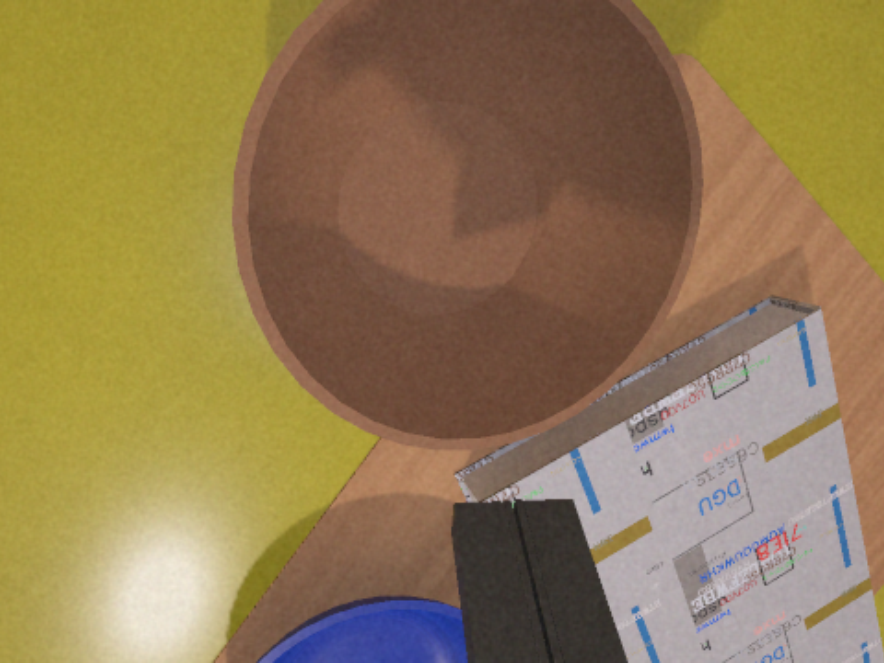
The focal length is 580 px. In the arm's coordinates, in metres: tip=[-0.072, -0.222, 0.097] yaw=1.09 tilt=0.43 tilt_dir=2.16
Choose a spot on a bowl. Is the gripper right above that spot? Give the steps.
Bowl: at (466, 210)
Going straight down, the gripper lands at: (419, 397)
Offset right in the image ~ 0.013 m
Offset up in the image ~ 0.054 m
Image right, in the arm's axes = (cos(yaw), sin(yaw)) = (cos(1.09), sin(1.09)) = (0.462, 0.887)
Image up, in the arm's axes = (-sin(yaw), cos(yaw)) = (-0.887, 0.462)
Move = offset right * image right + offset up * image up = 0.013 * (0.462, 0.887) + 0.054 * (-0.887, 0.462) = (-0.042, 0.036) m
New position = tip + move = (-0.072, -0.222) + (-0.042, 0.036) = (-0.114, -0.186) m
Length of the move = sqrt((-0.042)**2 + 0.036**2) = 0.055 m
Lined up (within 0.02 m)? 0.055 >= 0.02, so no
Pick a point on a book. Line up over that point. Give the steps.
Book: at (715, 498)
Going straight down, the gripper lands at: (419, 397)
Offset right in the image ~ 0.095 m
Offset up in the image ~ -0.039 m
Image right, in the arm's axes = (cos(yaw), sin(yaw)) = (cos(1.09), sin(1.09)) = (0.462, 0.887)
Image up, in the arm's axes = (-sin(yaw), cos(yaw)) = (-0.887, 0.462)
Move = offset right * image right + offset up * image up = 0.095 * (0.462, 0.887) + (-0.039) * (-0.887, 0.462) = (0.078, 0.066) m
New position = tip + move = (-0.072, -0.222) + (0.078, 0.066) = (0.006, -0.156) m
Length of the move = sqrt(0.078**2 + 0.066**2) = 0.102 m
Lined up before the move (within 0.02 m)? 0.102 >= 0.02, so no
